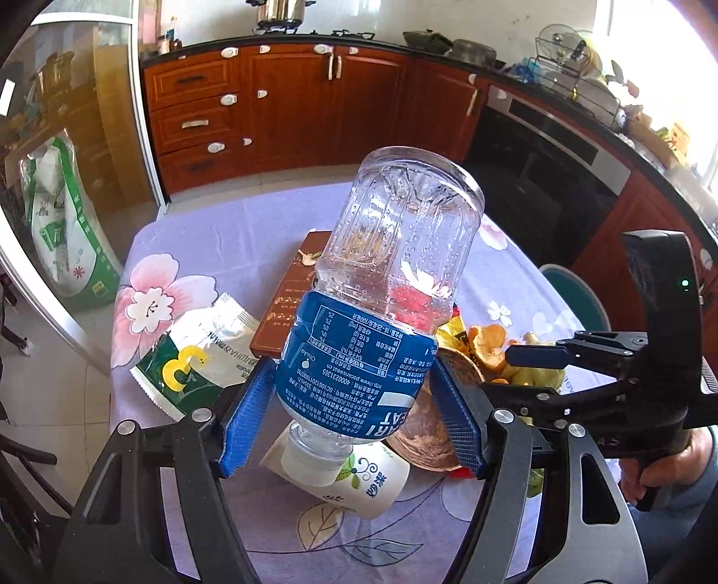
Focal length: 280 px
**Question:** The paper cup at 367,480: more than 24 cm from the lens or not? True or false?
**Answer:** false

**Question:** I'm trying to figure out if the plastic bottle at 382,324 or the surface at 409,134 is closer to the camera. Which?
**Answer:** the plastic bottle at 382,324

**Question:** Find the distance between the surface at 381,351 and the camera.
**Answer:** 9.0 cm

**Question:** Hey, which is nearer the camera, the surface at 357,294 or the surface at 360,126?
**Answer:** the surface at 357,294

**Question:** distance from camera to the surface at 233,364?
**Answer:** 21.6 cm

